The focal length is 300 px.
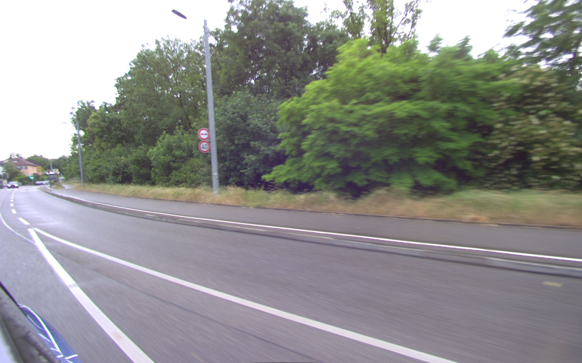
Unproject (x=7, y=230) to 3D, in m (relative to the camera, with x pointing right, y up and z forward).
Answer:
(-9.12, -1.58, 9.90)

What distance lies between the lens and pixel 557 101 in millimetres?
10477

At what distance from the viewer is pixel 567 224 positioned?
6.81 meters

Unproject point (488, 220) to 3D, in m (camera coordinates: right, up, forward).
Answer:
(5.06, -0.98, 7.57)

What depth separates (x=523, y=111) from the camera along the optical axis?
10.9 metres

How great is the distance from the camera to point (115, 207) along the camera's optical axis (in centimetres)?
1574

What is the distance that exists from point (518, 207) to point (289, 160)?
882cm

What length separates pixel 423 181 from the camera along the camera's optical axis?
1022cm

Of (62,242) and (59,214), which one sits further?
(59,214)

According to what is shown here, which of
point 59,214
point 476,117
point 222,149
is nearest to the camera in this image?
point 476,117

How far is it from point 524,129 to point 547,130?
61 centimetres

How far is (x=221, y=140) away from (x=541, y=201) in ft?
45.2

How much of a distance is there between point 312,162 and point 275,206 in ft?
7.70

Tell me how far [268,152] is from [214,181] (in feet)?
13.3

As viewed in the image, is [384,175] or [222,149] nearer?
[384,175]

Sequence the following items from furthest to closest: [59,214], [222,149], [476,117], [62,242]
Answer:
[222,149], [59,214], [476,117], [62,242]

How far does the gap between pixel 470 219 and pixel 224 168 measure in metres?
12.6

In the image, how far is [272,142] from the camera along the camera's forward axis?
17.1 metres

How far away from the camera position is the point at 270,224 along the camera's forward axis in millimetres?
8755

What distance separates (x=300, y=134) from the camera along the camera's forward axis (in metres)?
15.2

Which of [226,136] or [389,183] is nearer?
[389,183]

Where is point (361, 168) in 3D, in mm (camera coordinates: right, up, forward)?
(3277, 524, 13182)

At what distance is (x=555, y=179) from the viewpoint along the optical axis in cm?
1009
